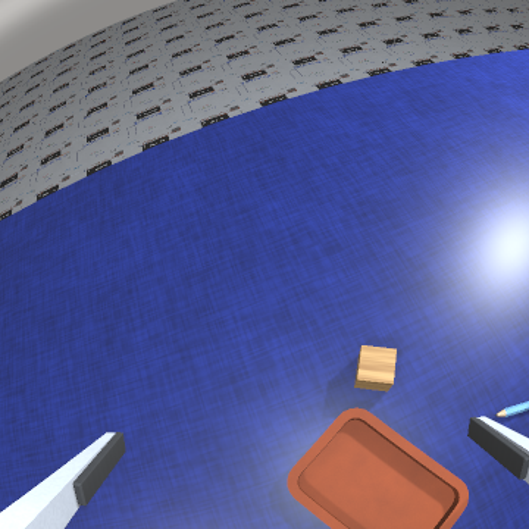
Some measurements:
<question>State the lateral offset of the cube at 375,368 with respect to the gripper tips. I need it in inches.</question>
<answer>Right 3.0 in.</answer>
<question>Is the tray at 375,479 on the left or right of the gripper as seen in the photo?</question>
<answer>Right.</answer>
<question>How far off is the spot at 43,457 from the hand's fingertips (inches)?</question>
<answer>13.4 in.</answer>
